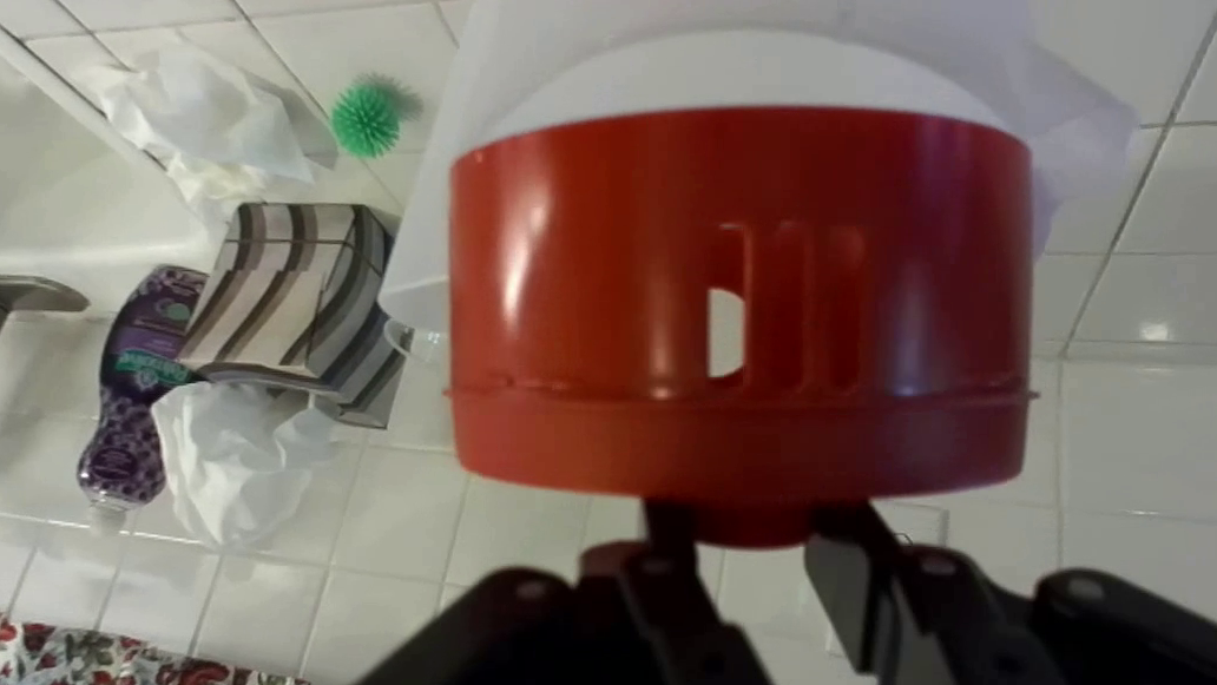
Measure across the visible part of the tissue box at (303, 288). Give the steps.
Actual size ≈ 13.7 cm
Edge pixels: (280, 390), (324, 203)
Size in the image = √((324 − 280)² + (390 − 203)²) = 192 px
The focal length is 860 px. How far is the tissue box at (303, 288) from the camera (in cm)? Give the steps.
Depth = focal length × actual size ÷ size in the image = 860 × 13.7 ÷ 192 = 61.4 cm
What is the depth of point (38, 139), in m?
0.874
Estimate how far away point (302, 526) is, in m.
0.774
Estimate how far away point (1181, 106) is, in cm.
39.9
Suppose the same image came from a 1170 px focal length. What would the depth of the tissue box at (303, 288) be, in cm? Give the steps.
Depth = focal length × actual size ÷ size in the image = 1170 × 13.7 ÷ 192 = 83.5 cm
